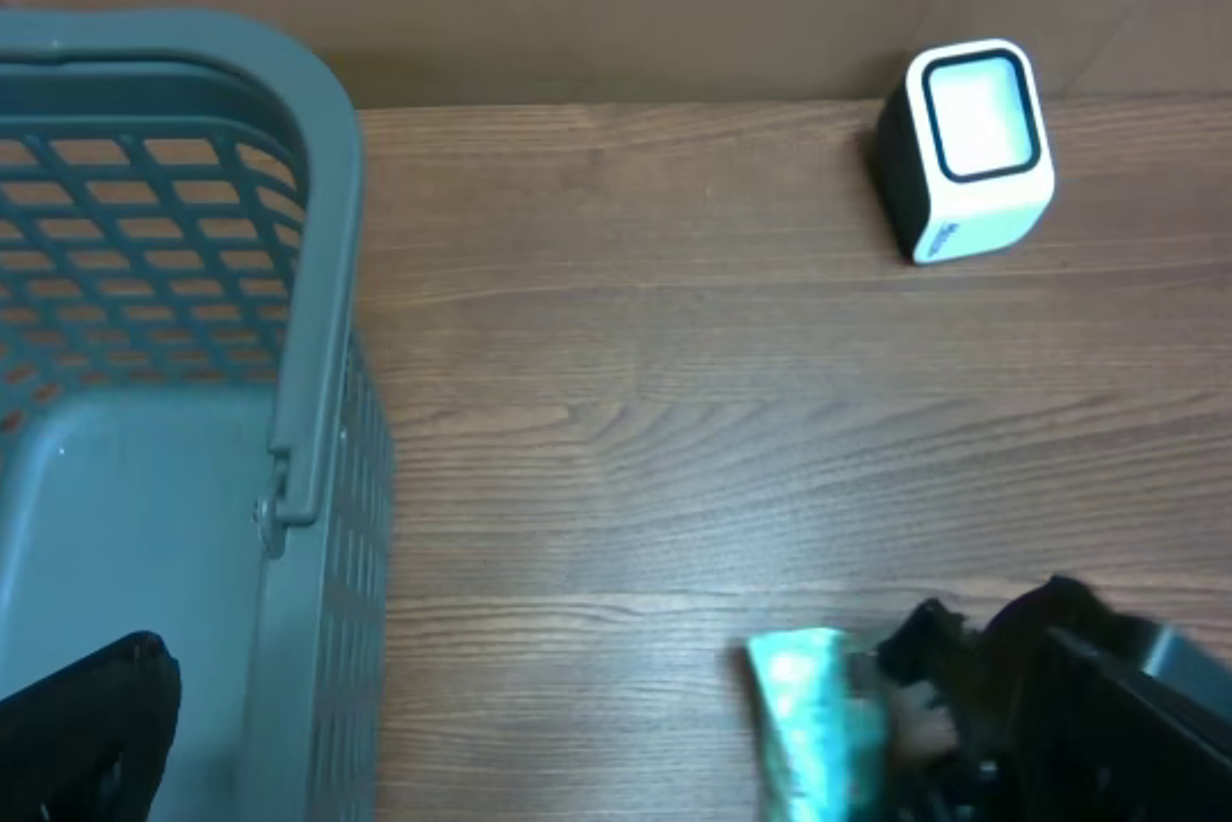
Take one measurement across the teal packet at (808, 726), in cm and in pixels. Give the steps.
Real span ≈ 6.7 cm
Edges: (763, 731), (886, 719)
Span in the image = √((886 - 763)² + (731 - 719)²) = 124 px
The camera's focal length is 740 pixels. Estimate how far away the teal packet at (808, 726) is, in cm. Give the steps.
Distance = focal length · real span / span in the image = 740 · 6.7 / 124 = 40.0 cm
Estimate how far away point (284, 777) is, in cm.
17.5
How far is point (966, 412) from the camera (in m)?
0.496
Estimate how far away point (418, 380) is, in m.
0.502
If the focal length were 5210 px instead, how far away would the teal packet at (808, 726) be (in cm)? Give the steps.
Distance = focal length · real span / span in the image = 5210 · 6.7 / 124 = 281.5 cm
